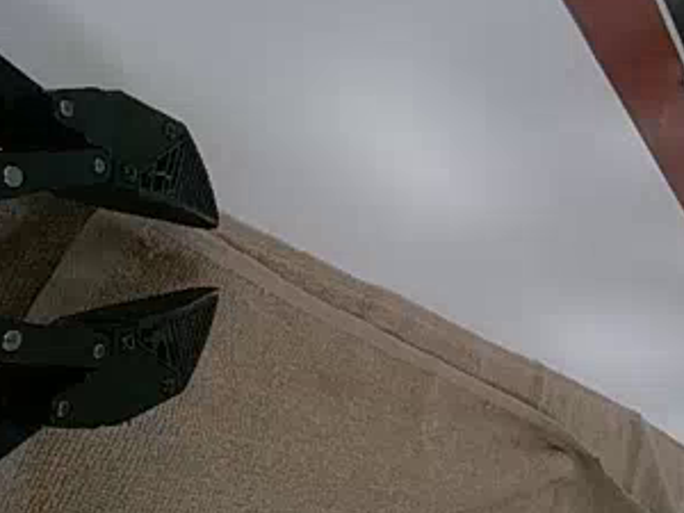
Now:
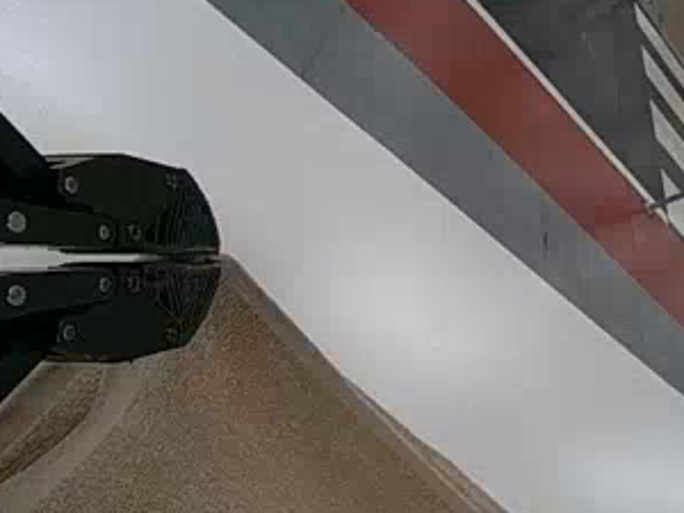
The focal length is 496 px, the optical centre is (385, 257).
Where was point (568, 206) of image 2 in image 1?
[605, 60]
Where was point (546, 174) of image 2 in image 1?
[591, 18]
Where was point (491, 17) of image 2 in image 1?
out of view
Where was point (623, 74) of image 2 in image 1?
out of view
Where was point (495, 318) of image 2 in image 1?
[525, 42]
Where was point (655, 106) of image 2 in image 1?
out of view
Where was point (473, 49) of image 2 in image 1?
out of view
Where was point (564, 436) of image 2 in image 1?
[566, 185]
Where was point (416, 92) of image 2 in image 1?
out of view
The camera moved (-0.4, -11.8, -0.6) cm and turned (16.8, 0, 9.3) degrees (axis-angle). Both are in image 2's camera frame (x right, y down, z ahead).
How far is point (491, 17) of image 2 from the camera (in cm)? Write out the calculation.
Same point in image 1: out of view, so can't triangulate
Estimated depth ≈ 271.8 cm
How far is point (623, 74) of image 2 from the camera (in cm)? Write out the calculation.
Same point in image 1: out of view, so can't triangulate
Estimated depth ≈ 407.2 cm
